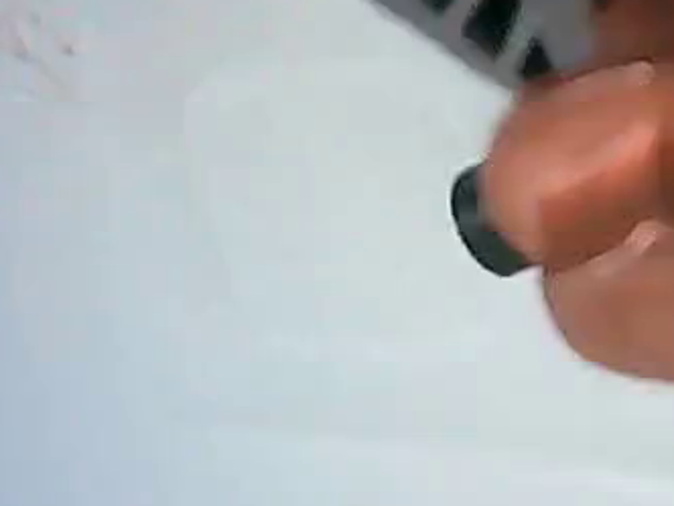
Straight-line distance, the point at x=208, y=307 to the point at x=179, y=269? Measure in centimetres.
1.5
What's the depth of the point at x=171, y=452 in this frame? Measure in centimetres.
30.2
Tell me how far into the scene the point at x=86, y=431 sits, measured from the camera. Measure in centimetres.
30.4
distance the point at x=171, y=452 and the point at x=86, y=431
Measure in centimetres.
2.8
what is distance of the point at x=179, y=269 to the camera
Measure in centimetres.
29.5
